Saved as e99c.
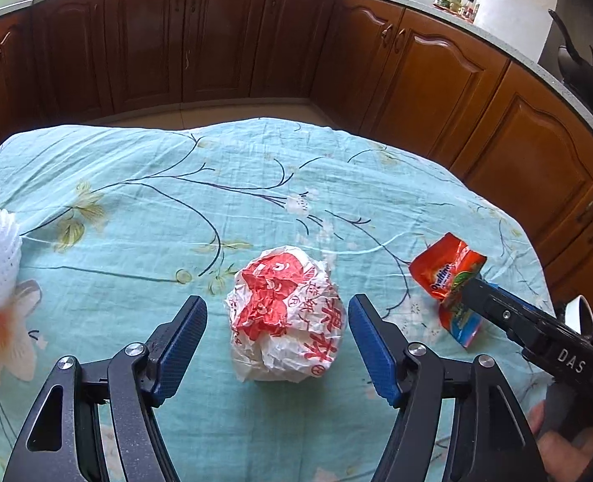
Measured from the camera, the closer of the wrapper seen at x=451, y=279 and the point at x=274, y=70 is the wrapper seen at x=451, y=279.
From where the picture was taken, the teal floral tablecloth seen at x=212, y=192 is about 193 millimeters away.
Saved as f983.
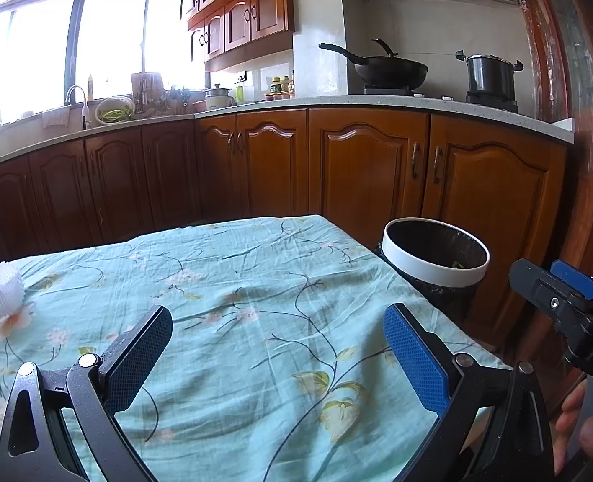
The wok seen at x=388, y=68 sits 779 millimeters from the camera.
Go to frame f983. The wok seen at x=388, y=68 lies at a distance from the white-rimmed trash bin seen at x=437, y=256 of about 741 millimeters.
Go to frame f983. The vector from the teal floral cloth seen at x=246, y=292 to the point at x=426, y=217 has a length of 656 millimeters.
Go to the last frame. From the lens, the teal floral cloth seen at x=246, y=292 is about 325 millimeters away.
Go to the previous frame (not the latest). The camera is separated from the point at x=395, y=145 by 928 millimeters.
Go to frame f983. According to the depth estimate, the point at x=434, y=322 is 266 millimeters from the camera.
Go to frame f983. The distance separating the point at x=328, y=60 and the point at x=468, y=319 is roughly 1282 millimeters.
